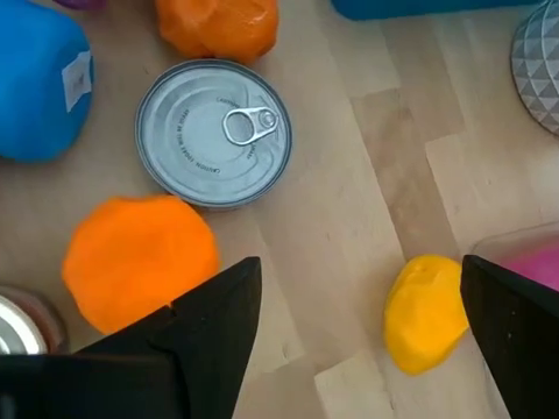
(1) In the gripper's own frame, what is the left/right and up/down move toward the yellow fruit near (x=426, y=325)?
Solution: Right by 5.0 cm, down by 9.5 cm
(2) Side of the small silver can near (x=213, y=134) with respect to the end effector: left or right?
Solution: Left
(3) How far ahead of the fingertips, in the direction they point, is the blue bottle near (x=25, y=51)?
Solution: Roughly 7.4 cm
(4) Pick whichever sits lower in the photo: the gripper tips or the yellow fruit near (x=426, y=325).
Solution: The yellow fruit near (x=426, y=325)
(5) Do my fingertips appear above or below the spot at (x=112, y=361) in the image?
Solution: Above
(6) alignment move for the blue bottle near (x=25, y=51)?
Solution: Left by 13.8 cm, up by 6.1 cm
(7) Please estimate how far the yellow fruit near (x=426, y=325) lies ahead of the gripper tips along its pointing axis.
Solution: Roughly 9.7 cm
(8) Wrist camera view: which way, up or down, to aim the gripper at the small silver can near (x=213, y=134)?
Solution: Up
